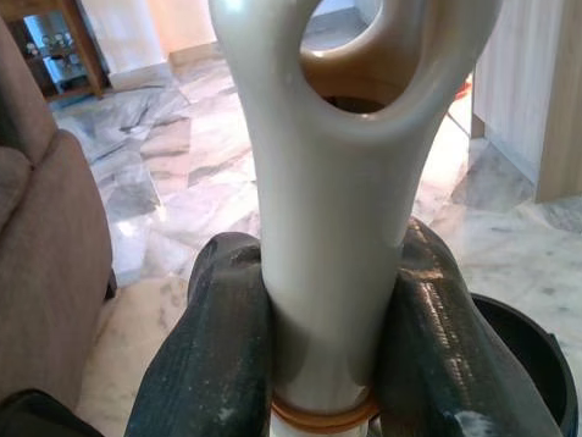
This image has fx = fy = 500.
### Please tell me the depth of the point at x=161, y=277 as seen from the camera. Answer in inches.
53.6 inches

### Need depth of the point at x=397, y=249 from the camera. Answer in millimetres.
70 millimetres

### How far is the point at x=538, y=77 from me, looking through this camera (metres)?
1.186 metres

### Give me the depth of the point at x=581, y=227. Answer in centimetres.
121.0 centimetres

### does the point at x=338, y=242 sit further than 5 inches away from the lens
no

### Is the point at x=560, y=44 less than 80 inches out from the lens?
yes

